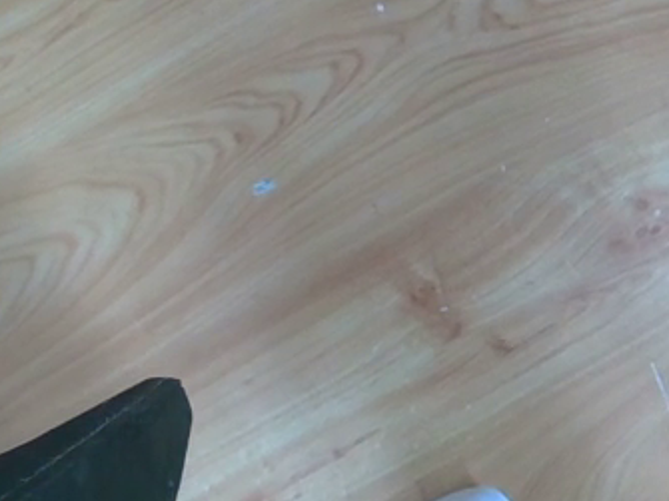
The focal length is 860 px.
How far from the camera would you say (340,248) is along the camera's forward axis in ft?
1.110

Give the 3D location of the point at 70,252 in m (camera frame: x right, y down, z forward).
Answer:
(-0.101, 0.001, 0.347)

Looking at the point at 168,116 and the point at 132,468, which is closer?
the point at 132,468

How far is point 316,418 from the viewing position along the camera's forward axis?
0.337m

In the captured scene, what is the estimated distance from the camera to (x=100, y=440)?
116mm

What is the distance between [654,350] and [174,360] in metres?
0.188

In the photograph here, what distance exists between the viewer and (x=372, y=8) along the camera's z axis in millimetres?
340

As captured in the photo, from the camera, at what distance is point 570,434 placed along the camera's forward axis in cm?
32.9

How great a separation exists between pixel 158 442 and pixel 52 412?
227mm

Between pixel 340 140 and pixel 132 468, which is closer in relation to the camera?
pixel 132 468

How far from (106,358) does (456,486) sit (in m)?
0.145

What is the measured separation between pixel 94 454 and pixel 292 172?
0.234m

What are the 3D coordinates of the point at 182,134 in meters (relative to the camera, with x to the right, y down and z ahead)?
(-0.058, -0.044, 0.345)

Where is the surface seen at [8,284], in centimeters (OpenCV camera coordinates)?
(-12.5, 1.4, 34.9)

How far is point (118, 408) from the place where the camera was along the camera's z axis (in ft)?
0.428

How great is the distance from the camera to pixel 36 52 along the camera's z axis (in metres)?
0.350

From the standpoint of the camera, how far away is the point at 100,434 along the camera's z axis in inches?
4.60

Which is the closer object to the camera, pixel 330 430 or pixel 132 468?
pixel 132 468

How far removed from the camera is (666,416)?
0.326 meters

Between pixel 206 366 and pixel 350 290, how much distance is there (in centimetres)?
6.3

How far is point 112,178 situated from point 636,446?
23.0 centimetres
